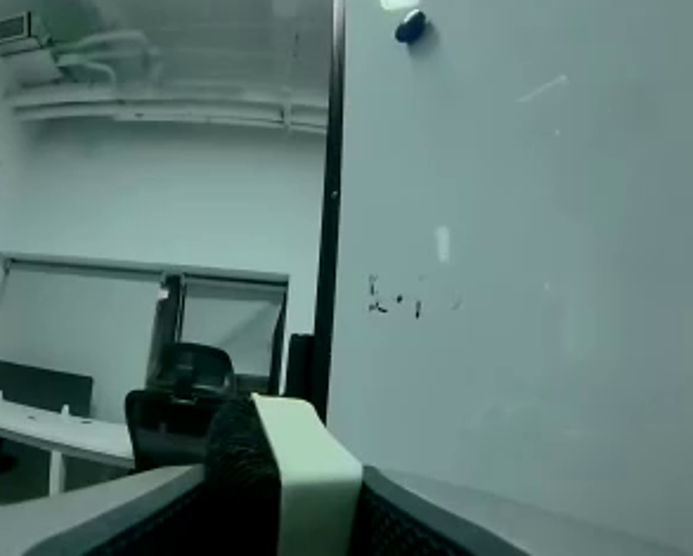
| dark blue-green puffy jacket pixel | not visible |
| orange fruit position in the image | not in this picture |
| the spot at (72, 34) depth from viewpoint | 1.93 m |
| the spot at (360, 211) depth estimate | 0.27 m |
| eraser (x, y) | (303, 554) |
